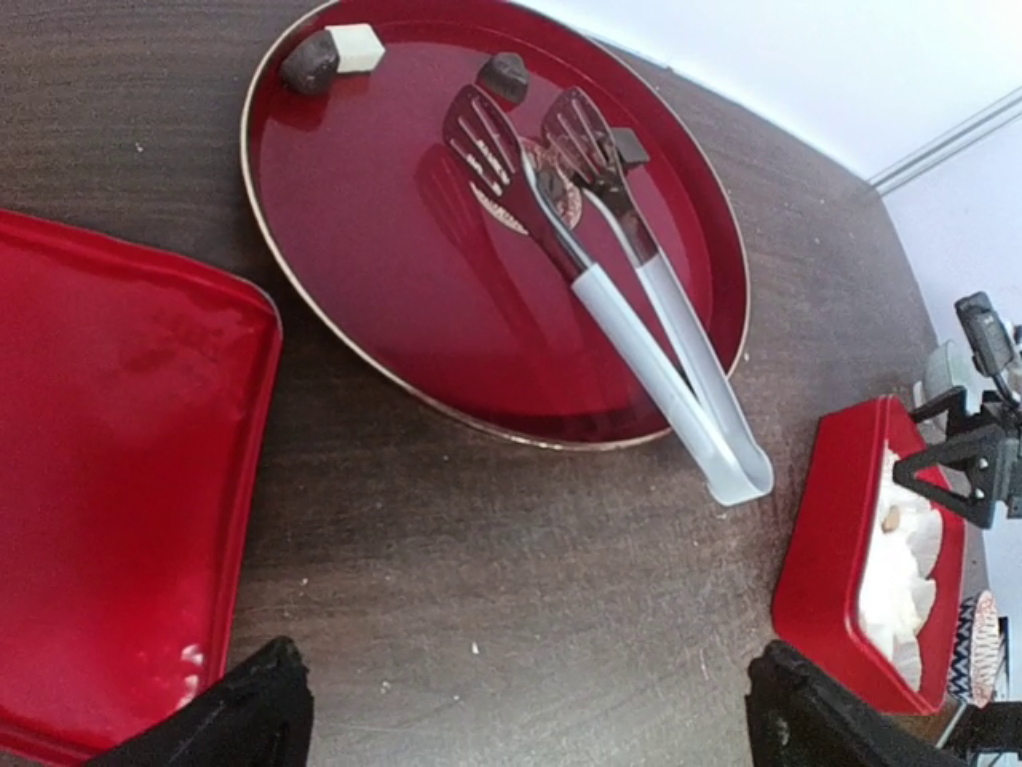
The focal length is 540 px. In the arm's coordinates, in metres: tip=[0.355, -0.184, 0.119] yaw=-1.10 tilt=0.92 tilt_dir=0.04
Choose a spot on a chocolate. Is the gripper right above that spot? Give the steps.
Chocolate: at (312, 61)
Spot straight below the gripper: (389, 637)
Offset right in the image ≈ -0.078 m
Offset up in the image ≈ 0.236 m
Image right, in the arm's axes = (cos(yaw), sin(yaw)) = (cos(-1.10), sin(-1.10)) = (0.454, -0.891)
Image up, in the arm's axes = (-sin(yaw), cos(yaw)) = (0.891, 0.454)
Move = offset right * image right + offset up * image up = -0.078 * (0.454, -0.891) + 0.236 * (0.891, 0.454) = (0.175, 0.177) m
Goal = tip + move = (0.355, -0.184) + (0.175, 0.177) = (0.530, -0.007) m
Length of the move = sqrt(0.175^2 + 0.177^2) = 0.249 m
Lined up (within 0.02 m)? 0.249 >= 0.02, so no
